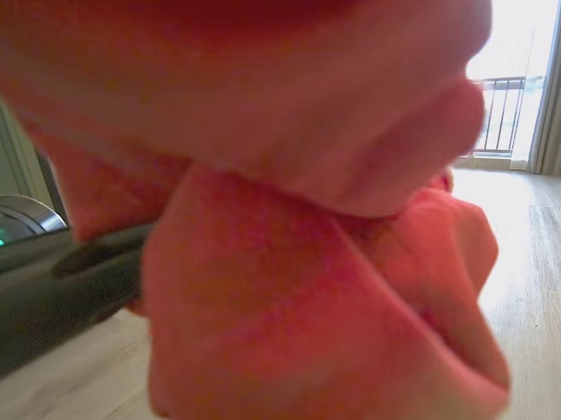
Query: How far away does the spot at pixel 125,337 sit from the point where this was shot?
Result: Approx. 917 mm.
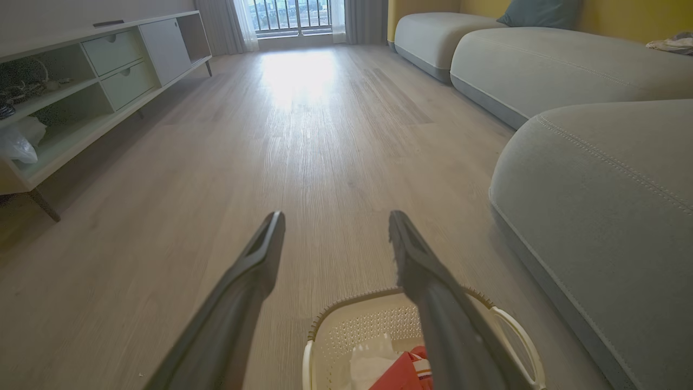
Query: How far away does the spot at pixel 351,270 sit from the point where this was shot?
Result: Approx. 643 mm.
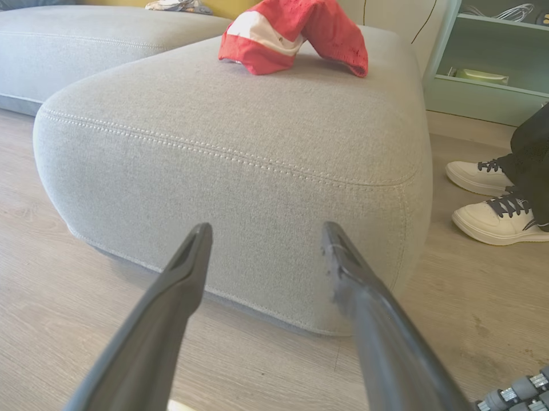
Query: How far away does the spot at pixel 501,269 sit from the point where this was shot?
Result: Approx. 636 mm.
